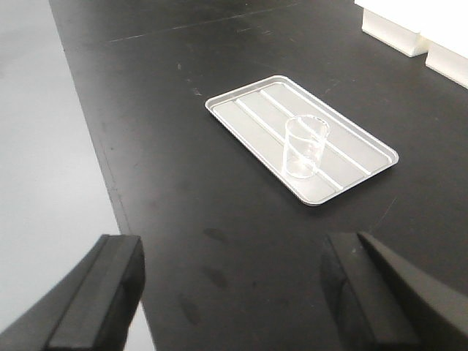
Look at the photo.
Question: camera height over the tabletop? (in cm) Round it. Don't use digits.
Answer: Thirty centimetres

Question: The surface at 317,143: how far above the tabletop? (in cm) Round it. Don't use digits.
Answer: Four centimetres

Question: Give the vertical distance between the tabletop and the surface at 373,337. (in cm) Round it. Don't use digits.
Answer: Twenty-two centimetres

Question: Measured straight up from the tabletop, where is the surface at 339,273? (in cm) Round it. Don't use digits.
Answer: Twenty-one centimetres

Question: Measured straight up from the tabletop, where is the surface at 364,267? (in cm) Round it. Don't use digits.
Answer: Twenty-two centimetres

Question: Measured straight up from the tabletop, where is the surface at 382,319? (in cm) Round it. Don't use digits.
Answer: Twenty-two centimetres

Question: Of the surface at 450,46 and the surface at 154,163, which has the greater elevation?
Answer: The surface at 450,46

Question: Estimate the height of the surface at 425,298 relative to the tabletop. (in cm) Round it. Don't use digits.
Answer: Twenty-three centimetres

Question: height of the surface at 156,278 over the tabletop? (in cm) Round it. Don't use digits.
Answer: Zero centimetres

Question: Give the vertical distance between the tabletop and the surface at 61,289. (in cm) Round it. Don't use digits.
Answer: Twenty-two centimetres

